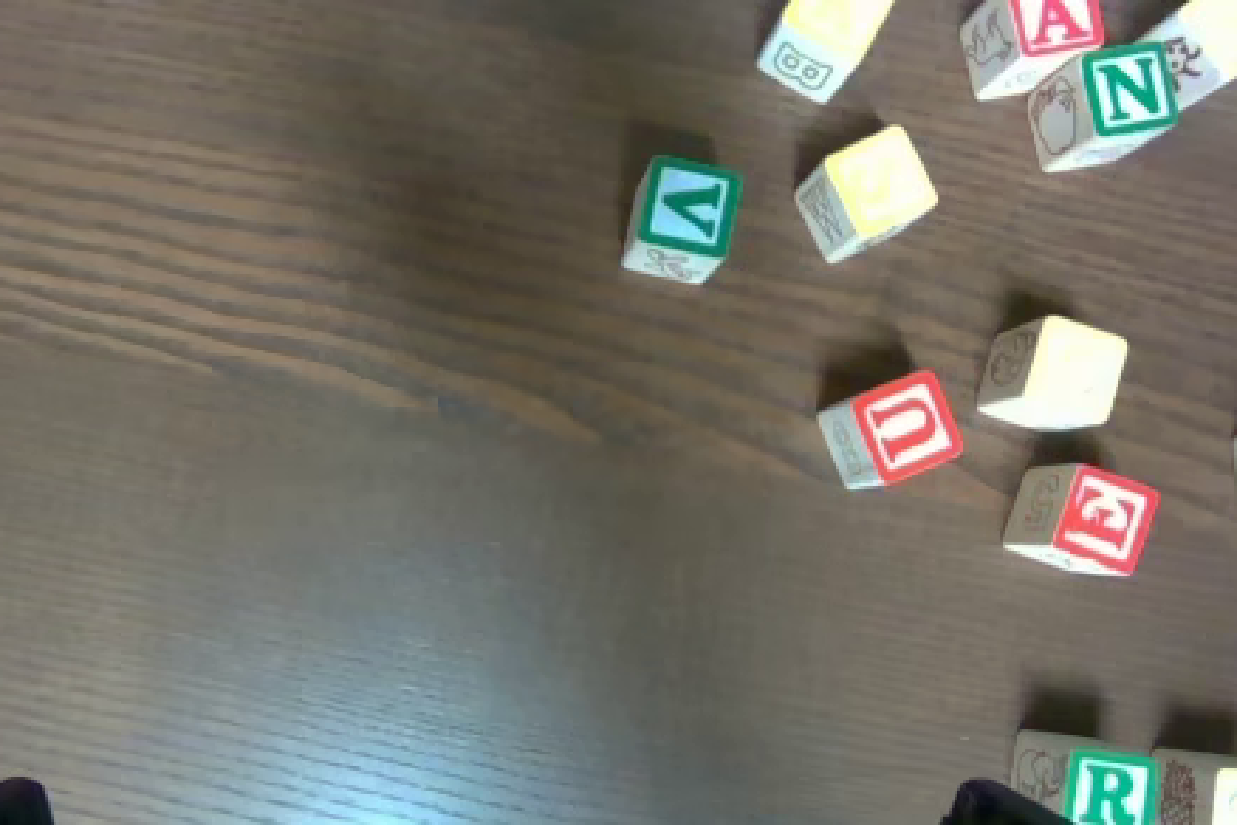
> The yellow block at (874, 168) less wide than 3 inches? Answer yes or no.
Yes.
> In this picture, how far from the camera is the yellow block at (874, 168)? Answer in inches.
11.8 inches.
